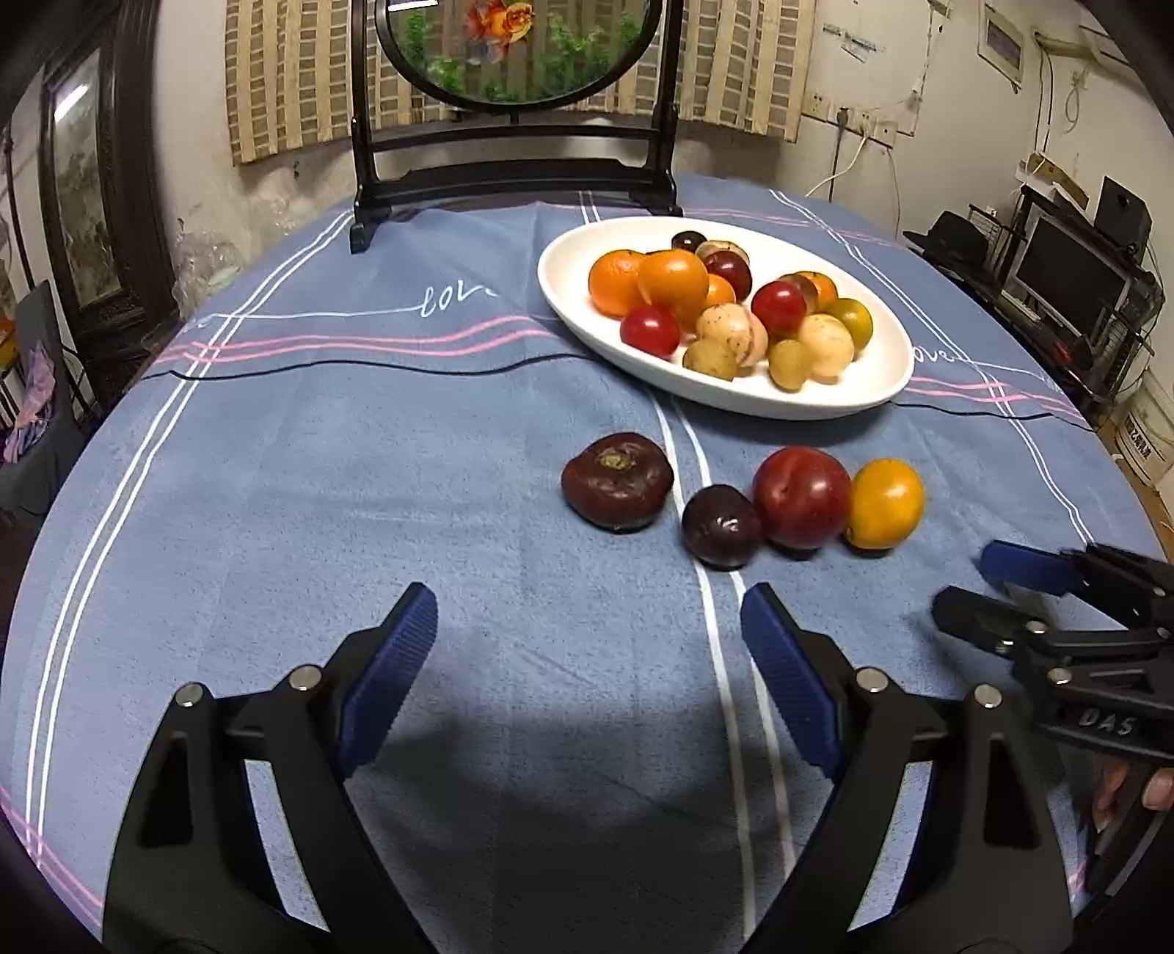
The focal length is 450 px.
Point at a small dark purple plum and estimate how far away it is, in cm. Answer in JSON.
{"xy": [720, 527], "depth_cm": 15.3}
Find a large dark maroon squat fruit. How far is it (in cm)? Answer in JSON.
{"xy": [617, 481], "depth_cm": 16.5}
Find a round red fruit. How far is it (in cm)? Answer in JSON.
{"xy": [802, 497], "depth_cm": 14.9}
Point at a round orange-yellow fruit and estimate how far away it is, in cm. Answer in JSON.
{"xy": [884, 504], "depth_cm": 15.2}
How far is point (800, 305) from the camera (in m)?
0.223
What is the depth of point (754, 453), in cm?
20.3
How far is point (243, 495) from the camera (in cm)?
16.7
